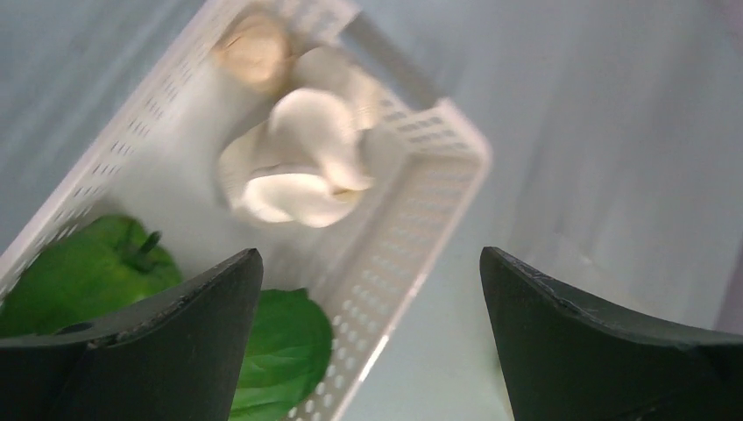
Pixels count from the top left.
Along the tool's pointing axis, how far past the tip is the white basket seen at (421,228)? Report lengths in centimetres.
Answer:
The white basket seen at (421,228): 10 cm.
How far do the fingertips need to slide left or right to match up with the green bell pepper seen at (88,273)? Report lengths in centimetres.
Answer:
Roughly 15 cm left for the green bell pepper seen at (88,273).
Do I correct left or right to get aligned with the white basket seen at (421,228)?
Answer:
Right!
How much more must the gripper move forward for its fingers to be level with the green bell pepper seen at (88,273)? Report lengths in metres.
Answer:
Still 0.02 m.
